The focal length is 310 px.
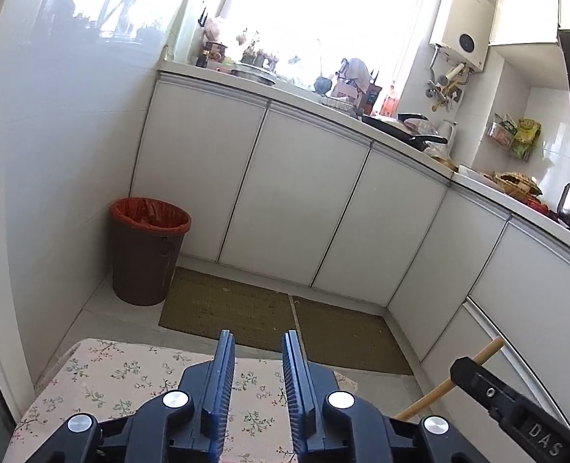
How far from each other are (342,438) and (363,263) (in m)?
1.263

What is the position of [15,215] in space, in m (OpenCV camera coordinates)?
(-0.443, -0.042, 0.376)

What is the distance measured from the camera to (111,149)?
757 mm

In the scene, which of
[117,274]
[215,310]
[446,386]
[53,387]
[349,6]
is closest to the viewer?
[446,386]

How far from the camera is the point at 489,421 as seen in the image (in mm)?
640

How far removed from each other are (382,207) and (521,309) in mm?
656

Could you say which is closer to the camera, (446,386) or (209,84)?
(446,386)

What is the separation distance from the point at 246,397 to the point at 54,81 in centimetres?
62.8

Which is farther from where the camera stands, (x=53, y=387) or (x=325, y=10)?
(x=325, y=10)

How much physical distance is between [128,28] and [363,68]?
3.444 feet

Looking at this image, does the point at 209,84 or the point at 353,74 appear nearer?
the point at 209,84

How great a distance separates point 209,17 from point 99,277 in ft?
4.180

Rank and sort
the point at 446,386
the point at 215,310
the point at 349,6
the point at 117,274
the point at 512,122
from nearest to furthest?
the point at 446,386, the point at 117,274, the point at 215,310, the point at 512,122, the point at 349,6

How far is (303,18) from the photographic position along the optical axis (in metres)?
1.448

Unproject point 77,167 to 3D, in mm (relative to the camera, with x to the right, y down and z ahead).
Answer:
(-462, -157, 586)

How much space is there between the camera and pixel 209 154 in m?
1.039

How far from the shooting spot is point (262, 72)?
1276mm

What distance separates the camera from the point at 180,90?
941 millimetres

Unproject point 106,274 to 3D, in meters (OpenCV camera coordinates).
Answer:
(-0.643, 0.143, 0.993)

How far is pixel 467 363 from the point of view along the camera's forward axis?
0.527 ft

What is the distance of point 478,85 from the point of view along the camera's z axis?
140.5 cm

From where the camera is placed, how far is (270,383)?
497 millimetres

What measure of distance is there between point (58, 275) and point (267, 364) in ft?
1.743
